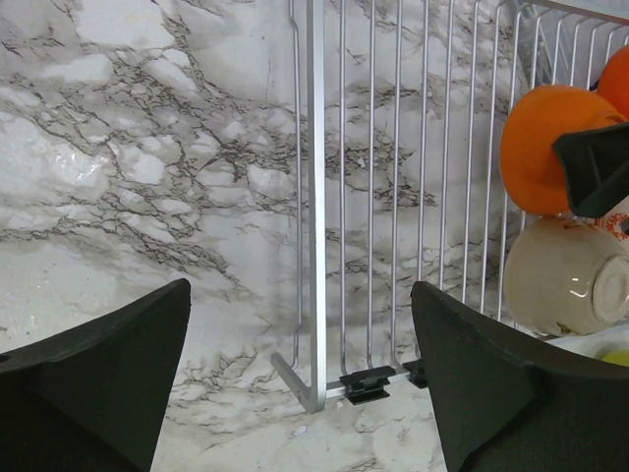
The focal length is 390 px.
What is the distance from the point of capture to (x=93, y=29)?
0.819 feet

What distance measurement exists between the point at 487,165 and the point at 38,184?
384mm

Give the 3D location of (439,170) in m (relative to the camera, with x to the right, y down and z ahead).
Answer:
(0.117, -0.067, 0.369)

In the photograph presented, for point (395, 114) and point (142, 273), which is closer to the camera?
point (142, 273)

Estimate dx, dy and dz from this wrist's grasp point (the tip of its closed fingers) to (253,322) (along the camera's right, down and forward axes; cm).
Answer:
(-4.6, 4.8, 16.7)

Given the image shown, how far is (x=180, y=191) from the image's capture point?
0.927ft

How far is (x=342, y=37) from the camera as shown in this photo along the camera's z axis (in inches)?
11.63

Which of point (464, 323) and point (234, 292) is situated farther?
point (234, 292)

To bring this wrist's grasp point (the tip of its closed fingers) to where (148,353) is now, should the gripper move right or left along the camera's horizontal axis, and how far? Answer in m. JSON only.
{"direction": "left", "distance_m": 0.043}

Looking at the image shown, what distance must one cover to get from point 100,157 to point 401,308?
28.2 cm

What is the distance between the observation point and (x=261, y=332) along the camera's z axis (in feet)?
1.053

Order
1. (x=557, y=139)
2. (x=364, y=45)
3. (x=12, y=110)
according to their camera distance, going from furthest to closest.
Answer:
(x=364, y=45)
(x=557, y=139)
(x=12, y=110)

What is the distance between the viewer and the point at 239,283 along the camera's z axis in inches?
12.14

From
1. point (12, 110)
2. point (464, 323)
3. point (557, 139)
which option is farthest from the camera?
point (557, 139)

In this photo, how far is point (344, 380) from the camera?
27.0cm

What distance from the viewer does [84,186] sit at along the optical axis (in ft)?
0.849

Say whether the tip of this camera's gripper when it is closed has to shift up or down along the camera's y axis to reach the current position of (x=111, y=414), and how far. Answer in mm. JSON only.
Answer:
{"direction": "down", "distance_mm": 23}

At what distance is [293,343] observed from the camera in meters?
0.333

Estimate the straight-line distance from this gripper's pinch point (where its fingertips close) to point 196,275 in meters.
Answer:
0.169

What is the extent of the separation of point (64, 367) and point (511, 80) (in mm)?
440

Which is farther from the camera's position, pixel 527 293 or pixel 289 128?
pixel 527 293

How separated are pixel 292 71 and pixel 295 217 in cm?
11.6

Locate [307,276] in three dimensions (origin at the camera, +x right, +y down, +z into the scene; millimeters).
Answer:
(-9, 31, 330)

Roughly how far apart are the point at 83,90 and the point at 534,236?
1.232 ft

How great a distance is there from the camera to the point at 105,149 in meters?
0.261

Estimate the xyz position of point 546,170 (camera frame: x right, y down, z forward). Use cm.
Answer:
(18.9, -5.8, 31.5)

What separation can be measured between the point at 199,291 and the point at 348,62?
22.3 cm
